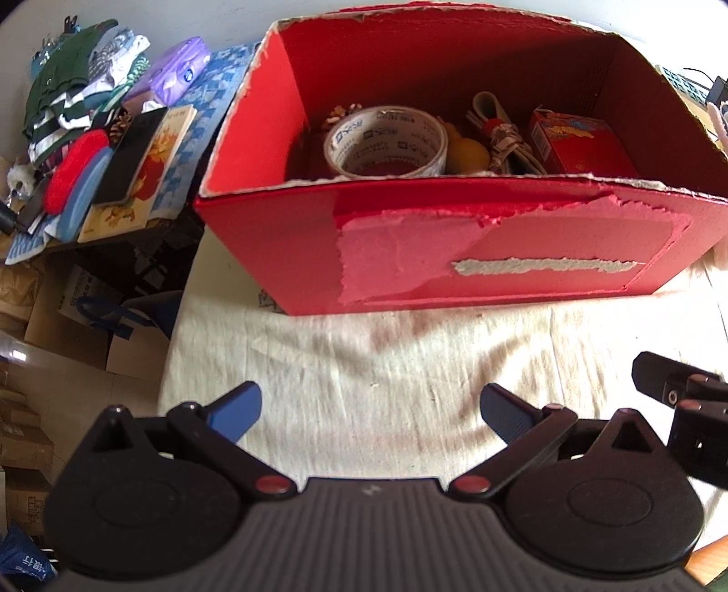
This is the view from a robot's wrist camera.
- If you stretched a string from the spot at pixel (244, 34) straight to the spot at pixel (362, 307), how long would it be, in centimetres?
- 67 centimetres
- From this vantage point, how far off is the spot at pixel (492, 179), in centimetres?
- 11 centimetres
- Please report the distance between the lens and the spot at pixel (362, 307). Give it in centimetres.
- 22 centimetres
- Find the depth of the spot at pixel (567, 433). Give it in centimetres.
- 8 centimetres
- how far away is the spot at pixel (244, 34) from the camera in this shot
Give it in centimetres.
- 49 centimetres
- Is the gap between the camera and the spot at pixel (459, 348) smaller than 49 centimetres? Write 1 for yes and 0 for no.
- 1
